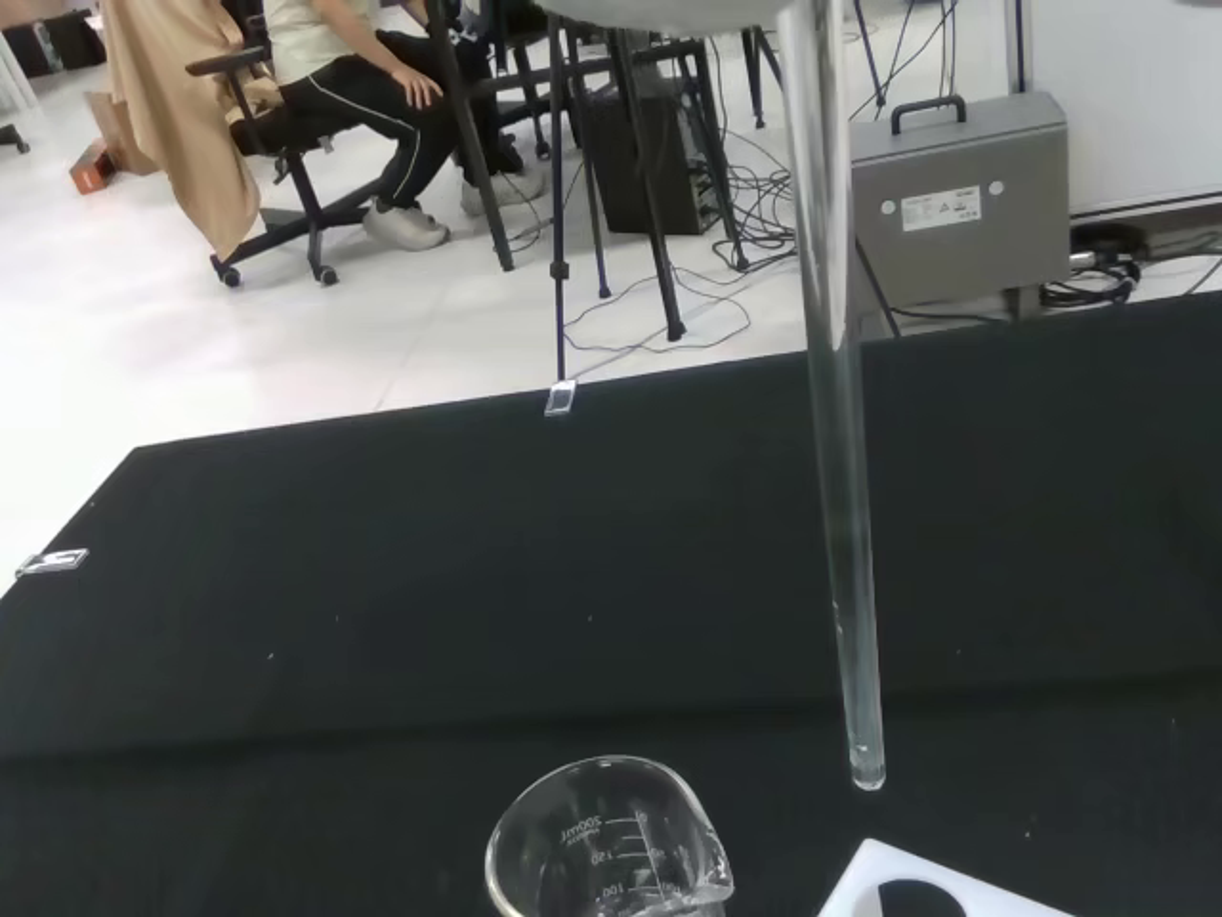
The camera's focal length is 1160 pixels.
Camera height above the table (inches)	15
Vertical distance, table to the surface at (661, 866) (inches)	2
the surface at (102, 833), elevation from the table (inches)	0
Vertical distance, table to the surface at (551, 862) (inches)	3
